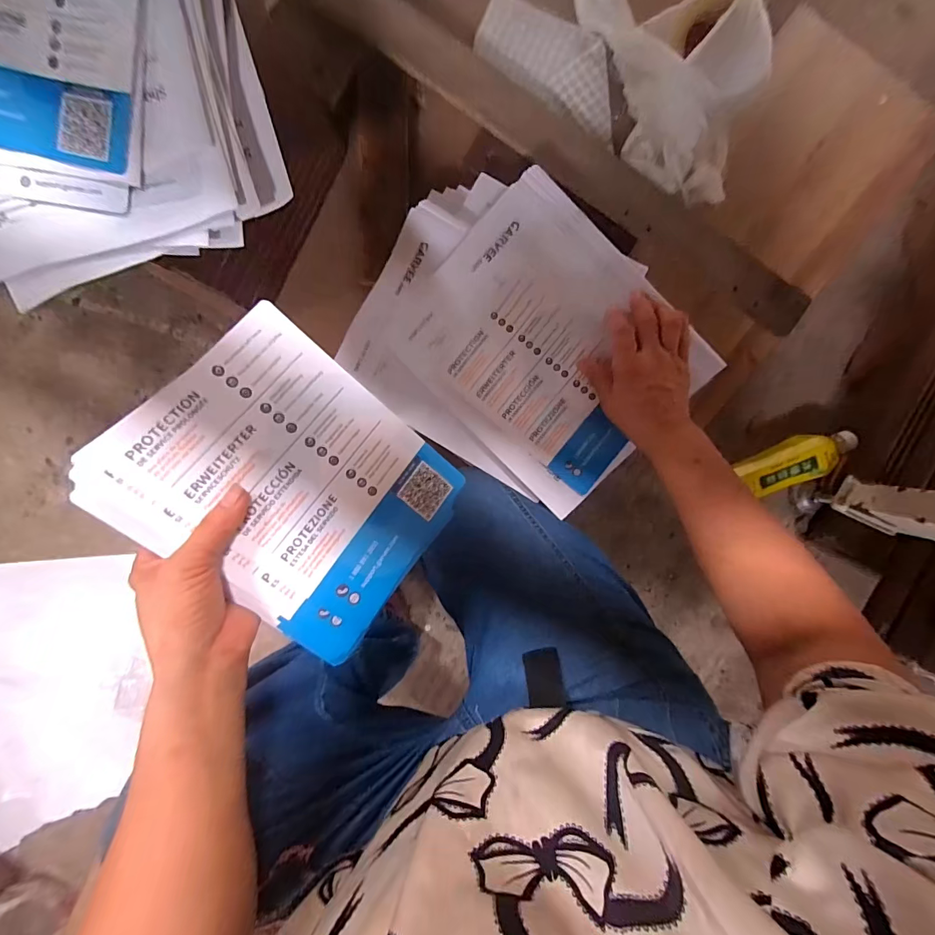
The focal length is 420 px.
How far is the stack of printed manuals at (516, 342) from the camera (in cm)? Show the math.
Edge pixels: (370, 290), (634, 448)
Real size ≈ 33.6 cm
Size in the image = √((634 − 370)² + (448 − 290)²) = 308 px
Distance from the camera = focal length × real size / size in the image = 420 × 33.6 / 308 = 45.8 cm
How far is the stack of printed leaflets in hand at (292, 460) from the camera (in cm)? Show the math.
Edge pixels: (83, 446), (358, 646)
Real size ≈ 25.4 cm
Size in the image = √((358 − 83)² + (646 − 446)²) = 340 px
Distance from the camera = focal length × real size / size in the image = 420 × 25.4 / 340 = 31.4 cm
